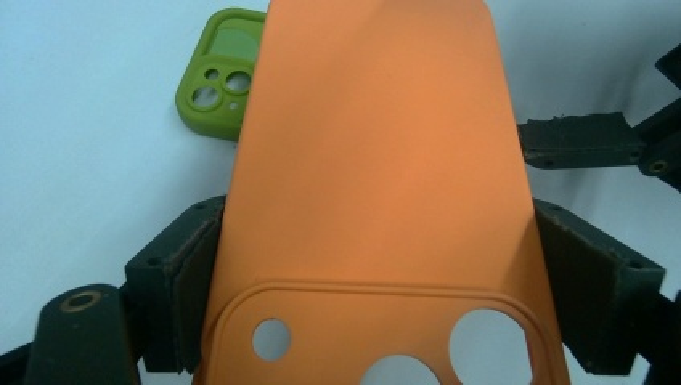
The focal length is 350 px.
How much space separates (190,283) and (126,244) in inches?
4.59

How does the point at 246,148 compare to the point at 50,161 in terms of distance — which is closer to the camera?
the point at 246,148

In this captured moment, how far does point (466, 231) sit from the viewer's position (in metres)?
0.07

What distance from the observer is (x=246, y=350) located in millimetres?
64

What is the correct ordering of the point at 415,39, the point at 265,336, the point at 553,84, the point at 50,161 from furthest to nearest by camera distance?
the point at 553,84
the point at 50,161
the point at 265,336
the point at 415,39

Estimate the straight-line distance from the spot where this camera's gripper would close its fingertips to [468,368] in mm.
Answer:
89

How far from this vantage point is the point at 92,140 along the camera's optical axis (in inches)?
6.83

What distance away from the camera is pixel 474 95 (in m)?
0.09

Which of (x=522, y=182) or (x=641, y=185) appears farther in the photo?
(x=641, y=185)

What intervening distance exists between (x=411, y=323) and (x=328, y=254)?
2.1 centimetres

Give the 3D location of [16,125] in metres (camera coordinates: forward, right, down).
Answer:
(0.174, -0.163, -0.034)

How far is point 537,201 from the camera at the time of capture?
0.270ft

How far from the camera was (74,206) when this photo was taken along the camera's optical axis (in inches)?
6.38

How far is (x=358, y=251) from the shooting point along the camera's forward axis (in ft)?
0.24

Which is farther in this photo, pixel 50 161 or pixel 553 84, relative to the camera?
pixel 553 84

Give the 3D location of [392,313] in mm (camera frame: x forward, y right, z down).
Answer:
(67, 10, 23)

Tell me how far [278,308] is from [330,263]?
1.3cm

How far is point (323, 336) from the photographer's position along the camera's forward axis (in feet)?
0.21

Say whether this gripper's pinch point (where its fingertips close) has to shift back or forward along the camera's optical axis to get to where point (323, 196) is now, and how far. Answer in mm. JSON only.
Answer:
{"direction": "back", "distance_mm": 37}

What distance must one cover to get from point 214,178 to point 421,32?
117 mm

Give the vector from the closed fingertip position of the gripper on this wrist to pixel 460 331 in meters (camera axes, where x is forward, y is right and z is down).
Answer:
(0.040, 0.043, 0.054)

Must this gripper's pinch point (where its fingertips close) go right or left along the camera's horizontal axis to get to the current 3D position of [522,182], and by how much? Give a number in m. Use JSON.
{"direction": "right", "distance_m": 0.032}

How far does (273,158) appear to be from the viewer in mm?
81

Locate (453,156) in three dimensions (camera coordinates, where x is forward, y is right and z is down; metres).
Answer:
(0.081, 0.026, -0.008)

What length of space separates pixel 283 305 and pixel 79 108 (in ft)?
0.59

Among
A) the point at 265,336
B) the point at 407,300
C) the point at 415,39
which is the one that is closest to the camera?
the point at 407,300

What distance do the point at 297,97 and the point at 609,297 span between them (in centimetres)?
7.7
